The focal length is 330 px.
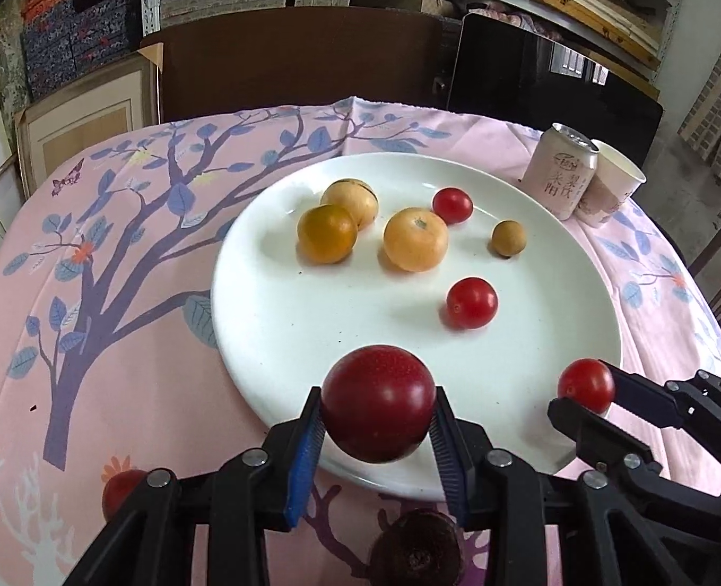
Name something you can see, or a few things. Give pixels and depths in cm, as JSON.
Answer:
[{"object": "white plate", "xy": [328, 328], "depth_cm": 18.0}, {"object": "dark red fruit", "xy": [379, 399], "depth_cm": 9.1}, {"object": "red cherry tomato", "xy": [587, 385], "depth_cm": 11.2}]

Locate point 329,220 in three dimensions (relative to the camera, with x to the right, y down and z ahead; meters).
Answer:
(-0.018, -0.043, 0.187)

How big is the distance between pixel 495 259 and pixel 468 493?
196 millimetres

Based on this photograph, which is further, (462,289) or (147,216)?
(147,216)

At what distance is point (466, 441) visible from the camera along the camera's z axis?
8.1 centimetres

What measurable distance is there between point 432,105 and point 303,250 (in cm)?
92.3

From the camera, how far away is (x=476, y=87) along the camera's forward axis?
2.563 feet

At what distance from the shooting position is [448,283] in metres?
0.210

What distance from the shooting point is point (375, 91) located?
84.8 centimetres

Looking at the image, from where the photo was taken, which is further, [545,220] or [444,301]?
[545,220]

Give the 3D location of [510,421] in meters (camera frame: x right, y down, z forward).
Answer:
(0.079, 0.067, 0.150)

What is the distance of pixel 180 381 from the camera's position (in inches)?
6.09

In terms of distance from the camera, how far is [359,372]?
0.097m

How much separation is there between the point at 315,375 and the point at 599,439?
134 millimetres

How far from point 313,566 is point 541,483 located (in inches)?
4.24

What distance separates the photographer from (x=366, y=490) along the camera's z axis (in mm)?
130

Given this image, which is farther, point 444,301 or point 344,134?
point 344,134

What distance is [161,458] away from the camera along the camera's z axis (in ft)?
0.418
